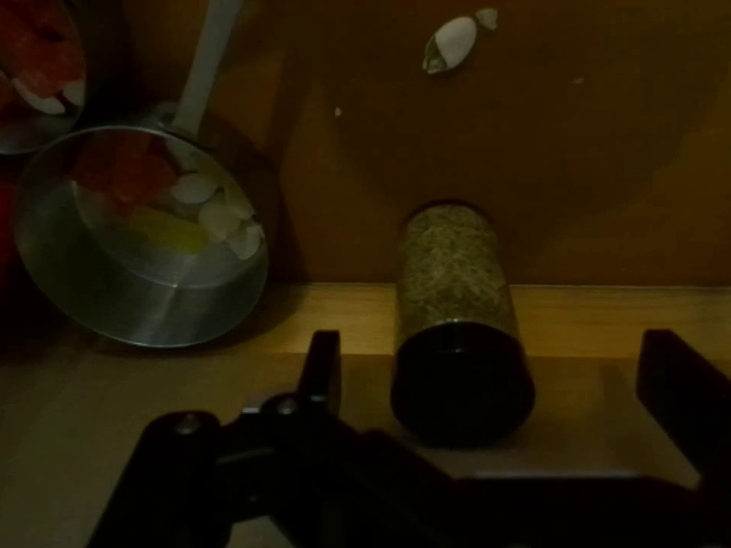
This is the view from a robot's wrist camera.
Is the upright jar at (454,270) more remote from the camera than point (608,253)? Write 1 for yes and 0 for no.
0
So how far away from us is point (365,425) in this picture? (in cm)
21.0
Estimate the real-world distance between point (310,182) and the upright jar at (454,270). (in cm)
7.5
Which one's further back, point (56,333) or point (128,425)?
point (56,333)
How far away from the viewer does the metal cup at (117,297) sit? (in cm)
23.4
